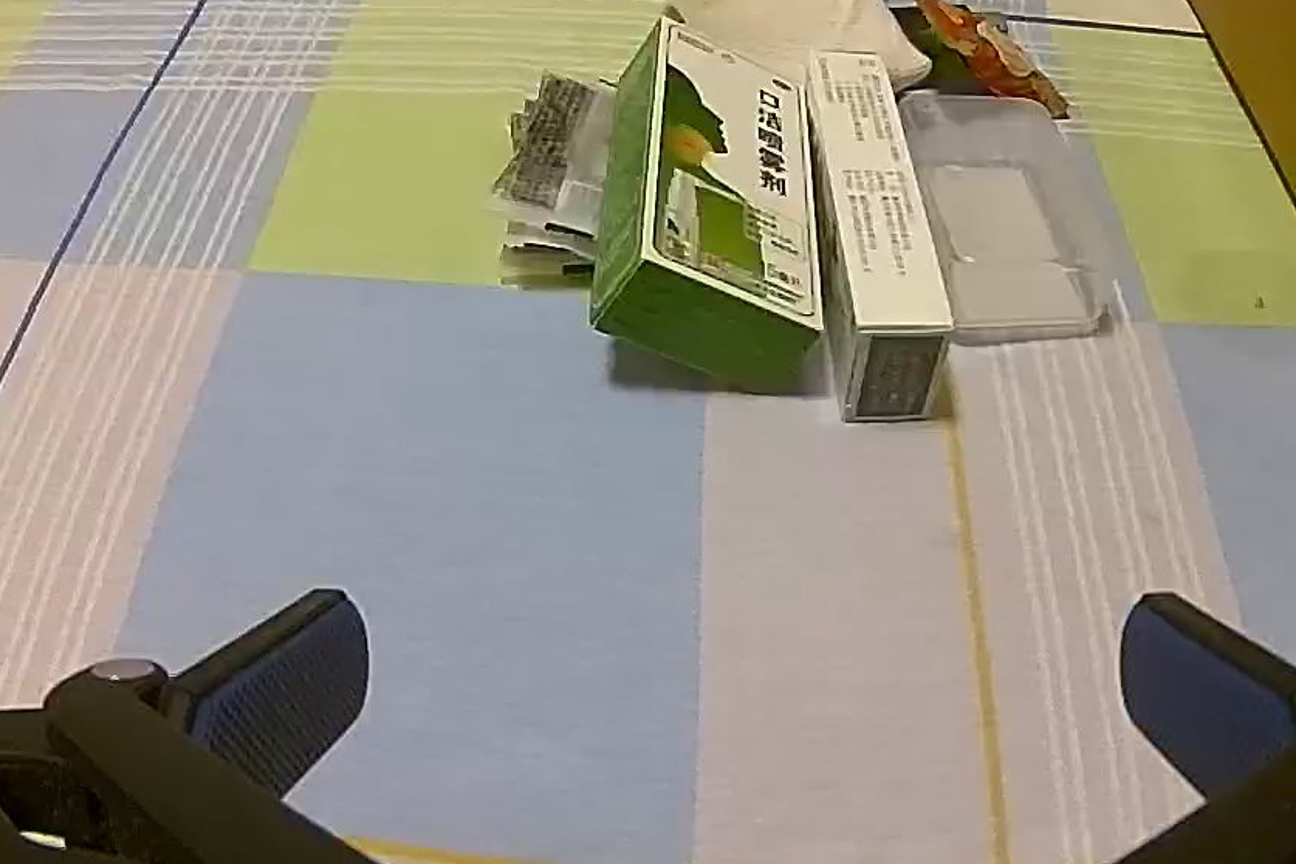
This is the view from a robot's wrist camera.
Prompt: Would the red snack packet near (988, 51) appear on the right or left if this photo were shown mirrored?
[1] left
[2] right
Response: [1] left

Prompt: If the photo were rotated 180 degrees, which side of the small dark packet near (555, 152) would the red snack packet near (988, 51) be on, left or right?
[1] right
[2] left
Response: [2] left

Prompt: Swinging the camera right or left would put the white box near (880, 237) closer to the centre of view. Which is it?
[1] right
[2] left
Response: [1] right

